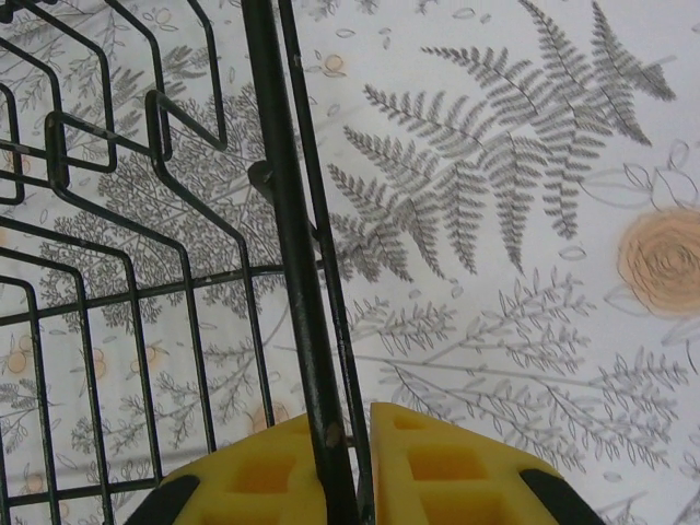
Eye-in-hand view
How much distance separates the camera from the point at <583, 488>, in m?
That's 0.159 m.
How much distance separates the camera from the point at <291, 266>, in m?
That's 0.064 m.
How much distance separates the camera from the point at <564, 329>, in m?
That's 0.164 m.
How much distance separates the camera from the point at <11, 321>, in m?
That's 0.219 m.
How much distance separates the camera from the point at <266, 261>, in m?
That's 0.191 m.
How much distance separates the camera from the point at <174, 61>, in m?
That's 0.208 m.
